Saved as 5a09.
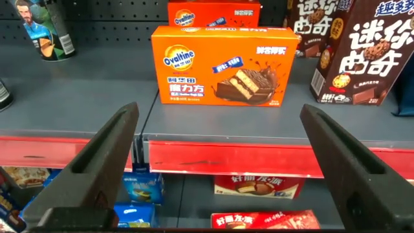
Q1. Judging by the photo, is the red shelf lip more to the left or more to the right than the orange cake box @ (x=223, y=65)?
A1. Left.

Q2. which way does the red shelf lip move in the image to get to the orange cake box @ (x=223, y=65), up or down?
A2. Up.

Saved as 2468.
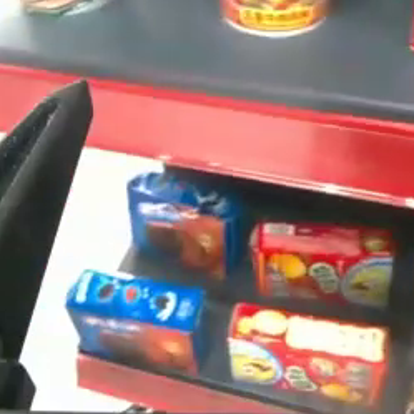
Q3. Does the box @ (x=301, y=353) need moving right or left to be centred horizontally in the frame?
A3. Left.

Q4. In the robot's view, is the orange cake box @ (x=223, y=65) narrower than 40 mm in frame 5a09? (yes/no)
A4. No.

